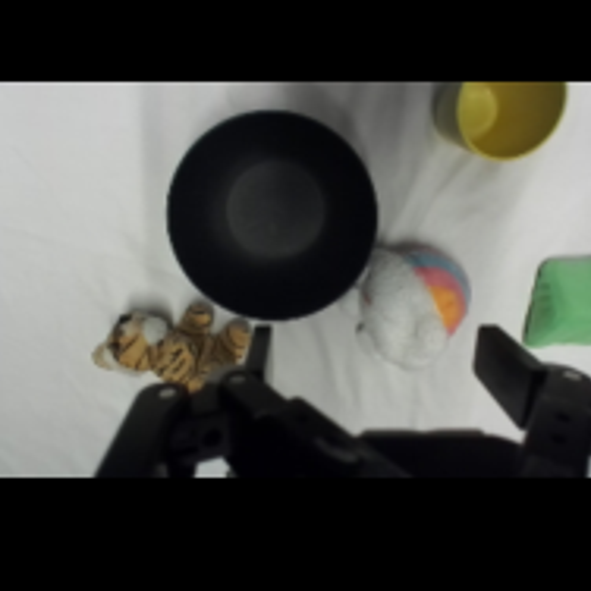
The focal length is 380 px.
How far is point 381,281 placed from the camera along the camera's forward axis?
1.138 feet

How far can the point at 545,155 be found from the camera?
0.35m

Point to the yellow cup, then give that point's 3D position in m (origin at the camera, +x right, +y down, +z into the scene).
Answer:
[501, 111], at (0.183, -0.164, 0.328)

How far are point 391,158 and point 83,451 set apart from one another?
49.1 cm

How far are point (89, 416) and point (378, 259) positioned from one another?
1.254 feet

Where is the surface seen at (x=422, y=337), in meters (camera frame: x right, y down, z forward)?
(0.121, 0.040, 0.358)

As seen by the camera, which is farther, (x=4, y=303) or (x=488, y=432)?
(x=488, y=432)

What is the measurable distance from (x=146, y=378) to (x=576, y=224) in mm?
493

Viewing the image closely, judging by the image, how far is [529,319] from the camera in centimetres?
40.7

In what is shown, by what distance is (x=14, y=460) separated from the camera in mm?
485

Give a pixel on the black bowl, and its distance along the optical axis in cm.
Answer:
(271, 212), 37.4 cm

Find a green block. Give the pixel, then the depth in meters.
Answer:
(576, 303), 0.369 meters

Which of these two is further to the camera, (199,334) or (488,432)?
(488,432)

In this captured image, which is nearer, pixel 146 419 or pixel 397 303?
pixel 146 419

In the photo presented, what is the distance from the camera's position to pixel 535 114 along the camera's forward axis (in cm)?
29.1

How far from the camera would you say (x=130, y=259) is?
395mm

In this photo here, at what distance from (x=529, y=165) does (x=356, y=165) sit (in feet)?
0.61

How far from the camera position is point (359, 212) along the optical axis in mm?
334

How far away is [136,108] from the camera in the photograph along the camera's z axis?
1.136 ft

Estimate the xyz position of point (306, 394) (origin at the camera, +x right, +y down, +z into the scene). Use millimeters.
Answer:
(13, 116, 448)
